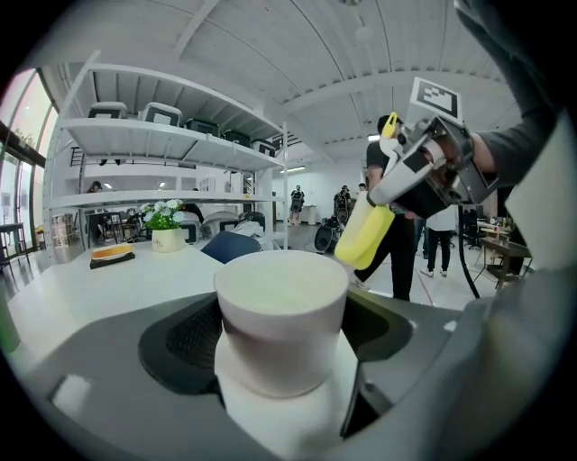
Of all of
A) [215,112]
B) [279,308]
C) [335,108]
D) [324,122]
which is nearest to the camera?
[279,308]

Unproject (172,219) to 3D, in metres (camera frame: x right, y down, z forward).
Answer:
(-0.374, -0.032, 0.372)

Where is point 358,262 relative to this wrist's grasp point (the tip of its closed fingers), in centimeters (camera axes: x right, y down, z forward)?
(7.1, -1.6, 2.7)

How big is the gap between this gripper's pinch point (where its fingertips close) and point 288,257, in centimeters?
2.9

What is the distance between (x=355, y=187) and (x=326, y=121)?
2357mm

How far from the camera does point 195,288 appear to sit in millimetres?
203

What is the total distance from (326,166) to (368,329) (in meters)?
5.006

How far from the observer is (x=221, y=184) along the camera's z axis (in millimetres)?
4225

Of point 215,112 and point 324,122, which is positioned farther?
point 324,122

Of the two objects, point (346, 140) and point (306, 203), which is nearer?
point (346, 140)

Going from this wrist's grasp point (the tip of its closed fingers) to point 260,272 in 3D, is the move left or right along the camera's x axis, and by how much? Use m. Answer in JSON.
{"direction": "left", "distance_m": 0.028}

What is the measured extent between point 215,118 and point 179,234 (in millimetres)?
1331

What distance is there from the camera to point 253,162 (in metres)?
1.370

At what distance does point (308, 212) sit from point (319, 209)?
393 millimetres

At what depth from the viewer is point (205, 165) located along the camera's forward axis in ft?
4.230

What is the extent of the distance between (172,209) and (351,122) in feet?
11.498

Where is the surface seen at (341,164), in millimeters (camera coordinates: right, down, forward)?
(1855, -2180, 4139)

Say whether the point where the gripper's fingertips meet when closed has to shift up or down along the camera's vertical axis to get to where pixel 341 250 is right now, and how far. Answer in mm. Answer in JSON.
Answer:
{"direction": "up", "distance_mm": 29}

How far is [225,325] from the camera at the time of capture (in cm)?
8.7

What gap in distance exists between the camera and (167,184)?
168.71 inches

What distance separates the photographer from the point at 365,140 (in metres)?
2.878

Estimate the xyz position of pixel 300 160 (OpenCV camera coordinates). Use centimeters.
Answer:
(51.9, -243.7, 452.8)

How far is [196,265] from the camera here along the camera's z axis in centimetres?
30.5

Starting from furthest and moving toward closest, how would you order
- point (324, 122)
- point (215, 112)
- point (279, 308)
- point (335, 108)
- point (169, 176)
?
point (169, 176), point (324, 122), point (335, 108), point (215, 112), point (279, 308)

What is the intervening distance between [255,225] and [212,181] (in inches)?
164.30

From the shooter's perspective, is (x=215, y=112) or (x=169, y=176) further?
(x=169, y=176)

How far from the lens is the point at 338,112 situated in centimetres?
211.8
